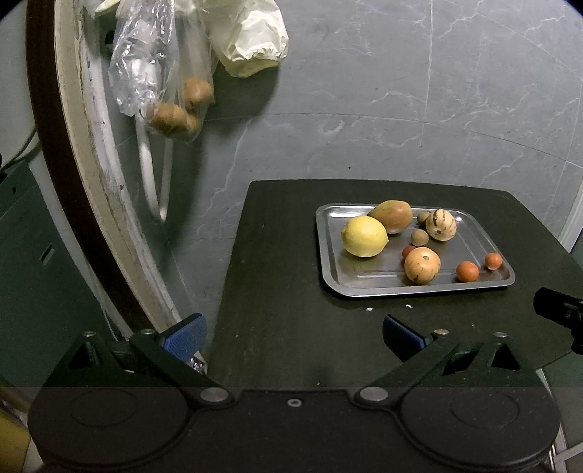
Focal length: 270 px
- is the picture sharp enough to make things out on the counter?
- yes, the counter is in clear focus and easy to see.
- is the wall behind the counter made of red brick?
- no, it's grey with pale marble-like veins
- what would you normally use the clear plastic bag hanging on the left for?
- it's for holding and carrying things like food.
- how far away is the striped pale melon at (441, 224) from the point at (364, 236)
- I'd say 14.0 centimetres.
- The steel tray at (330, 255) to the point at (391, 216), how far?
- Best guess: 11.2 centimetres.
